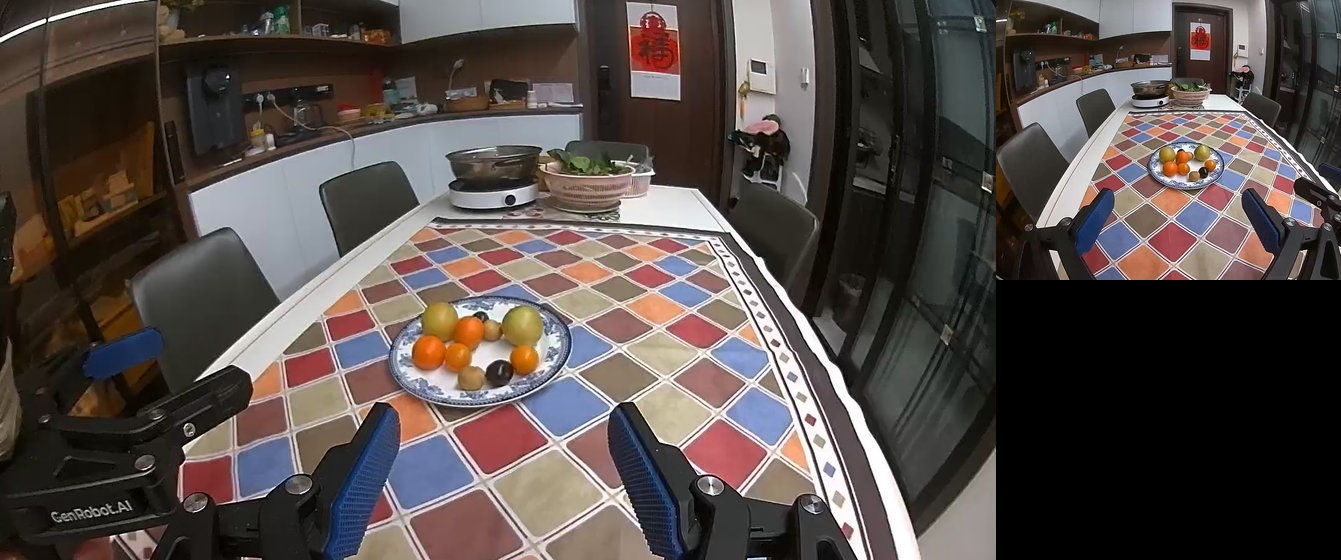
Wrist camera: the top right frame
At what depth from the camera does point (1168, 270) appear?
0.631 feet

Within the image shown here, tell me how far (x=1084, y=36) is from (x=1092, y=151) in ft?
6.649

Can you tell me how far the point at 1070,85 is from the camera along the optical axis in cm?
108.4

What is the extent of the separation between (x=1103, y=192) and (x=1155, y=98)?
86.8 centimetres

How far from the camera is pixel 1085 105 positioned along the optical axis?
0.873 m

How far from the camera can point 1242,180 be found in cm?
37.6

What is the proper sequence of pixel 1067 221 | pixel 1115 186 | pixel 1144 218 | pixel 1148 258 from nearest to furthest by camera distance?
pixel 1067 221 < pixel 1148 258 < pixel 1144 218 < pixel 1115 186

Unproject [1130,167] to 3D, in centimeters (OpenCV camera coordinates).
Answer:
(-11.6, 8.2, 44.9)

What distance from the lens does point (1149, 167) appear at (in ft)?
1.390

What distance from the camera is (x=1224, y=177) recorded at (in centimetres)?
39.4

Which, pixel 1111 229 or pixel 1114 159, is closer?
pixel 1111 229

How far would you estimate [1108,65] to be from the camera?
6.451 feet

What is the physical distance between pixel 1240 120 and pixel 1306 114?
104.5cm

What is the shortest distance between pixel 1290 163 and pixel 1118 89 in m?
2.117

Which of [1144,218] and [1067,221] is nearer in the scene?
[1067,221]

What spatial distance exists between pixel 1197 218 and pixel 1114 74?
211.0 centimetres

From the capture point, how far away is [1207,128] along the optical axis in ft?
2.186

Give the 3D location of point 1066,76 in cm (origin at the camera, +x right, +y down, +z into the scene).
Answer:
(-104.4, -65.1, 123.3)

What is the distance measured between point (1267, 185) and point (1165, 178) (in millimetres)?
281

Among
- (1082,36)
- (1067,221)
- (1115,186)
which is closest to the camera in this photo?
(1067,221)

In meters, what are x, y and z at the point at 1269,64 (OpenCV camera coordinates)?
(1.303, -1.008, 1.536)

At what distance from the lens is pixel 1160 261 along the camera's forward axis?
208mm

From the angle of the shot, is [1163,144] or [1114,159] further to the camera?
[1163,144]
